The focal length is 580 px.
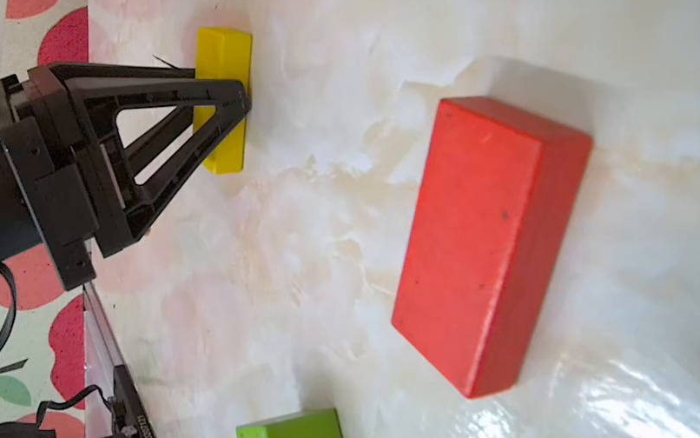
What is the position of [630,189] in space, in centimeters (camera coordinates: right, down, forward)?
(5.1, -0.6, 13.1)

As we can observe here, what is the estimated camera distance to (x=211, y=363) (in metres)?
0.327

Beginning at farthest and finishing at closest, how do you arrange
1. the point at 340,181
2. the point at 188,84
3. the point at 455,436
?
the point at 188,84
the point at 340,181
the point at 455,436

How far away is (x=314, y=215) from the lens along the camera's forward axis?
0.222m

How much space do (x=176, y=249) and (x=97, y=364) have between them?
375mm

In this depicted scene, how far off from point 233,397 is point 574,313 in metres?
0.204

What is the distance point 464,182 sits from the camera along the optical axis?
14.3cm

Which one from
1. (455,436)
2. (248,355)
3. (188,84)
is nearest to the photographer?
(455,436)

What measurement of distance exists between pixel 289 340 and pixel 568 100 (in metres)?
0.148

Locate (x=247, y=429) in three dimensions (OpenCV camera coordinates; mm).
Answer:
(-40, 72, 217)

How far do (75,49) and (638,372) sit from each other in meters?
0.652

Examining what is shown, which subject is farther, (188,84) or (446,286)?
(188,84)

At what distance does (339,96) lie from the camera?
202 mm

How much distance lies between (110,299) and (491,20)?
0.492m

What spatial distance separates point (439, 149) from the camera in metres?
0.148

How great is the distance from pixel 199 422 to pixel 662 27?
12.28 inches

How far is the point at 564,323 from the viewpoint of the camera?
14.6 centimetres

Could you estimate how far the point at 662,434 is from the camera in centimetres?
13.2

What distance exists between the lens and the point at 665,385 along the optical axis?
0.130m

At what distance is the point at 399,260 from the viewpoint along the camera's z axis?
0.613 feet

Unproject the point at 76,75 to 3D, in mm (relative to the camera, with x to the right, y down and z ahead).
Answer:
(-115, -57, 223)

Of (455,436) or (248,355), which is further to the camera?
(248,355)

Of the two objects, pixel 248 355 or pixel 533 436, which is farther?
pixel 248 355
